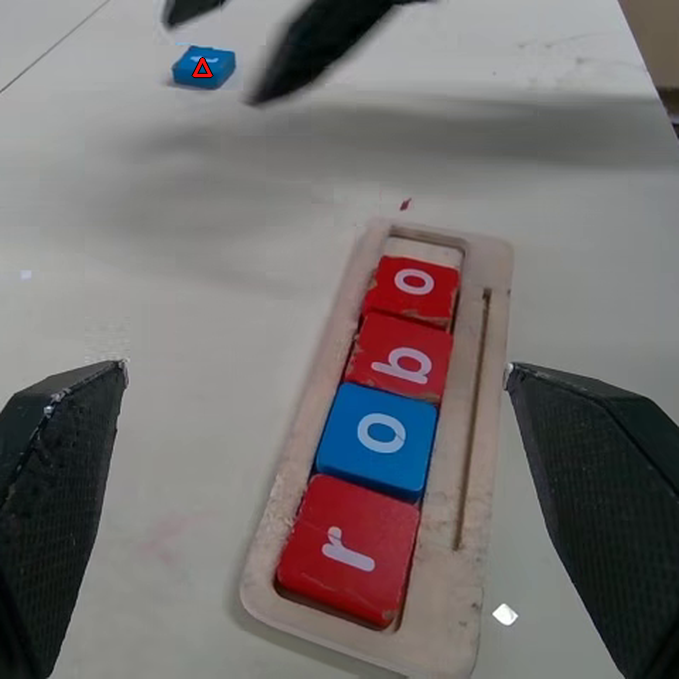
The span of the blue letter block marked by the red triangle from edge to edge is 0.037 m.
